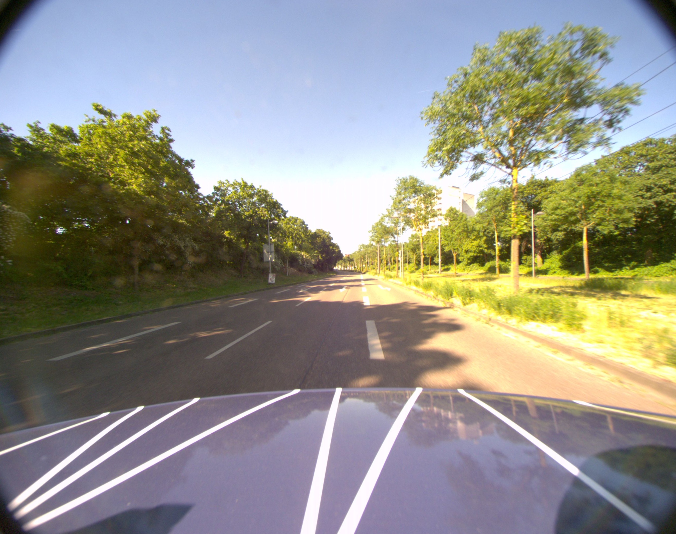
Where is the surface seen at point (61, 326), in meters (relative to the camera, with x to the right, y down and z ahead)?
(-8.50, 1.72, 7.27)

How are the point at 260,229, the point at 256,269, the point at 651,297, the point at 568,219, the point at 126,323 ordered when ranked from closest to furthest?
1. the point at 126,323
2. the point at 651,297
3. the point at 568,219
4. the point at 260,229
5. the point at 256,269

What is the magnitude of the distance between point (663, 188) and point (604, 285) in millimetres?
13348

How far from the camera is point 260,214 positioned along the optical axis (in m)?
20.7

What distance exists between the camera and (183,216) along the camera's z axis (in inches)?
626

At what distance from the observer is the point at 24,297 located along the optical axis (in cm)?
929

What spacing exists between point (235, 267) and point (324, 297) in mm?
14698

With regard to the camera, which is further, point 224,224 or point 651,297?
point 224,224

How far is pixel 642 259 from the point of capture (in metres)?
22.8

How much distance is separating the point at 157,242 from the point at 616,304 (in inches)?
885

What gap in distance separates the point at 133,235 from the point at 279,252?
824 inches

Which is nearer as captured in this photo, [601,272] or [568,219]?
[568,219]

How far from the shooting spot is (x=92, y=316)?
8.73 metres

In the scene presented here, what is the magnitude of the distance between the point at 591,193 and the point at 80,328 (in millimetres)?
25023

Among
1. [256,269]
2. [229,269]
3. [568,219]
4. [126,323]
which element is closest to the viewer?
[126,323]

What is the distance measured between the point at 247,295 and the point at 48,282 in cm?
895

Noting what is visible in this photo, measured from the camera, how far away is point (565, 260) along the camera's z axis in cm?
3208

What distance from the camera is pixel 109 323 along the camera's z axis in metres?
8.16

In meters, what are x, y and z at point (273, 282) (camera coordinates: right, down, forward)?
(-6.20, 1.19, 22.43)

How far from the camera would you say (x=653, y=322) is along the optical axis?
6006 millimetres

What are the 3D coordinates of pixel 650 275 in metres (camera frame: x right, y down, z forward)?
(27.62, 0.55, 21.07)

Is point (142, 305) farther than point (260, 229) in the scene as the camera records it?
No

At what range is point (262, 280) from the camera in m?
24.2
